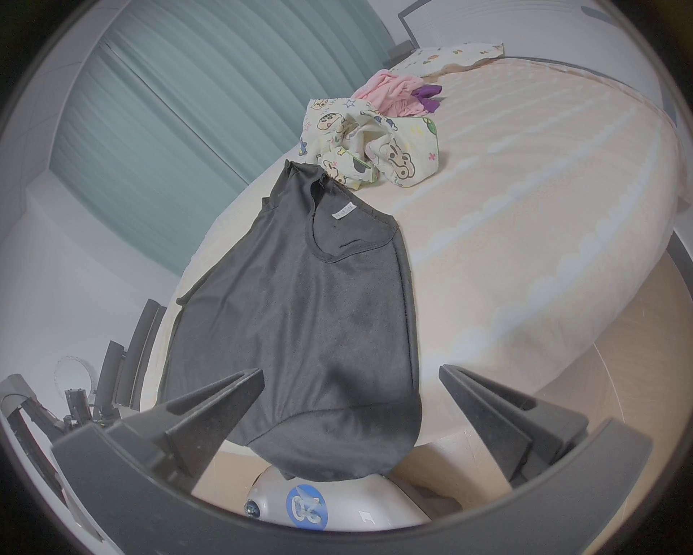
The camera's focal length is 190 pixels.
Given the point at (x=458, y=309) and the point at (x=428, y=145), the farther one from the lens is the point at (x=428, y=145).
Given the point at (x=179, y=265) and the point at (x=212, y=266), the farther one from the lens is the point at (x=179, y=265).
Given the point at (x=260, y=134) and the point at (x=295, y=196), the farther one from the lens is the point at (x=260, y=134).
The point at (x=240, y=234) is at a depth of 493 millimetres.
